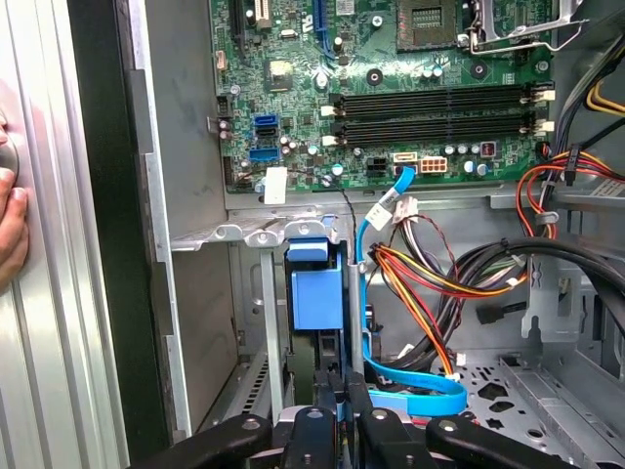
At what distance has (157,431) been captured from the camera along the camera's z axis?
16.6 cm

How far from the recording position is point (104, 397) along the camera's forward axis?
0.366 metres

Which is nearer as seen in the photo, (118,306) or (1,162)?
(118,306)

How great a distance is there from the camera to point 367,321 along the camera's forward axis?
0.953ft

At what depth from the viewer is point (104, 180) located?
0.496 feet

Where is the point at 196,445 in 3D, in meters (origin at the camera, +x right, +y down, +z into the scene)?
(-0.029, 0.051, 0.095)

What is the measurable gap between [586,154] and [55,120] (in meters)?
0.412

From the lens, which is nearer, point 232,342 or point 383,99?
point 383,99

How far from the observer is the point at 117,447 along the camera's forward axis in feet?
1.224

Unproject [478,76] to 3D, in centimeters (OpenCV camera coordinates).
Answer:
(12.1, -11.9, 27.9)

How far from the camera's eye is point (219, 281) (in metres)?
0.299

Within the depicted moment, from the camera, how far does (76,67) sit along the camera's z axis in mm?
145

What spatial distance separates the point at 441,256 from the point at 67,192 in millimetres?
326

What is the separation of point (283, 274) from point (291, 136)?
15.2 centimetres

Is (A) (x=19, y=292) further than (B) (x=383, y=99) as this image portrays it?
Yes

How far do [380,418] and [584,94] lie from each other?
272 mm

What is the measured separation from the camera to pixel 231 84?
0.294 m

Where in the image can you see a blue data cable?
[415,400]

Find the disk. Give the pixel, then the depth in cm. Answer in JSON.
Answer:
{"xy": [317, 291], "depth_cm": 16.8}
